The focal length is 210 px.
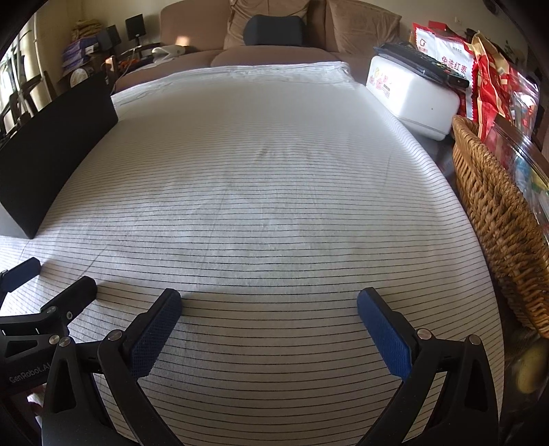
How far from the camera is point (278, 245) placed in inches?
5.30

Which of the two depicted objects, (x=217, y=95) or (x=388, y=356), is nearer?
(x=388, y=356)

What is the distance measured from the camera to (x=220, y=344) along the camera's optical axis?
97mm

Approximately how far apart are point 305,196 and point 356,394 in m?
0.14

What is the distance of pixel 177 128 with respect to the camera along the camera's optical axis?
23.8 cm

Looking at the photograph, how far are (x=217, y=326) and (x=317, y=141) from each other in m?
0.20

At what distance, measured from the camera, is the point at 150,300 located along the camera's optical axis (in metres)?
0.11

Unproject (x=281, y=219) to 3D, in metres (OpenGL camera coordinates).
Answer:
(0.008, 0.005, -0.147)

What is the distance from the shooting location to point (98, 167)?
20.0 centimetres

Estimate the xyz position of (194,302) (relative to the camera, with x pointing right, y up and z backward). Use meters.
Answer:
(-0.044, -0.044, -0.111)

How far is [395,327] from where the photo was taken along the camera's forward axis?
68 millimetres

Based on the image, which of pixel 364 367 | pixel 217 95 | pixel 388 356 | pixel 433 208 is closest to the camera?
pixel 388 356

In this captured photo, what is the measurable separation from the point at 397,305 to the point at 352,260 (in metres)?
0.04

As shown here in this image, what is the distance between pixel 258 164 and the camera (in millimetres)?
184

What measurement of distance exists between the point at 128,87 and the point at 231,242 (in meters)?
1.21

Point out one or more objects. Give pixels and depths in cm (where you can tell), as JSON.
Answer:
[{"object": "white container", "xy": [411, 100], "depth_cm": 20.6}, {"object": "dark cushion", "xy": [274, 29]}, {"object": "woven wicker basket", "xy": [497, 213]}]

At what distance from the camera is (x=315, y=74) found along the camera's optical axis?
0.38 meters

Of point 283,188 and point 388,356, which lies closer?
point 388,356
